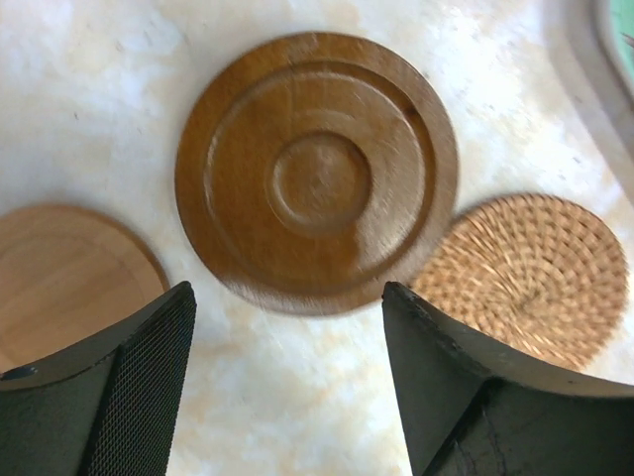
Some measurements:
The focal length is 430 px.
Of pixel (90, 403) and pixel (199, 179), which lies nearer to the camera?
Pixel (90, 403).
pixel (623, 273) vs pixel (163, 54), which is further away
Pixel (623, 273).
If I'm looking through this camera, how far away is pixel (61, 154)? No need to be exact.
162 mm.
